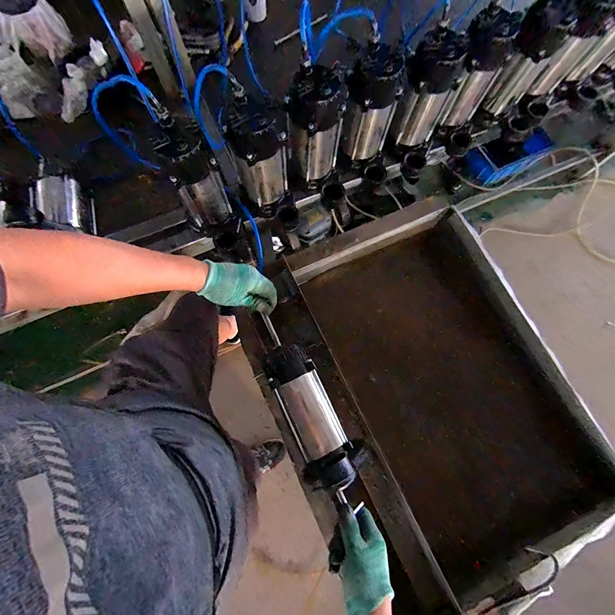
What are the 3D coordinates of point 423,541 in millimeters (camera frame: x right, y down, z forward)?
(206, 417, 542)

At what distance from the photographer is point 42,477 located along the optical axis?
0.686ft

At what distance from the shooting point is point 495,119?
760 mm

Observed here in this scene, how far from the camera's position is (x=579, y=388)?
169.1 centimetres

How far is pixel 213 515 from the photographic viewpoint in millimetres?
387

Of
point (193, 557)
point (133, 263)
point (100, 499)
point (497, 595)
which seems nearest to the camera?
point (100, 499)

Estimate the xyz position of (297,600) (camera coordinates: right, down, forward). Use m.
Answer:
(-0.038, 1.127, 1.171)

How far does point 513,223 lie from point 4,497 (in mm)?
1919

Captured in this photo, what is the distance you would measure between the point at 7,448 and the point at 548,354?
890mm

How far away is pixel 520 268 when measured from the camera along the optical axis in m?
1.624

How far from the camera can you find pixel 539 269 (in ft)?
5.261

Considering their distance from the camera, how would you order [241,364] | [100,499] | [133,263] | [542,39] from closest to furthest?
[100,499]
[133,263]
[542,39]
[241,364]

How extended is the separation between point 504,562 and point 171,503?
62.0cm

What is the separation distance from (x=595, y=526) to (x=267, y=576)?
122.2cm

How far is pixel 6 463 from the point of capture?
200mm

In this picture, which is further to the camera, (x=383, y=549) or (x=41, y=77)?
(x=41, y=77)

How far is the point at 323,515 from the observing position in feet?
1.773

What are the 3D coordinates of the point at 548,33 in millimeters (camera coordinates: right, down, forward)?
(476, -540, 600)

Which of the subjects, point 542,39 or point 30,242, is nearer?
point 30,242

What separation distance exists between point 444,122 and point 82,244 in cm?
79.5

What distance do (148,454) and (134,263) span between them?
243mm

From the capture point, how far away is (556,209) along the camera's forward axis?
1.570 m

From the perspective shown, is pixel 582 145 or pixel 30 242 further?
pixel 582 145
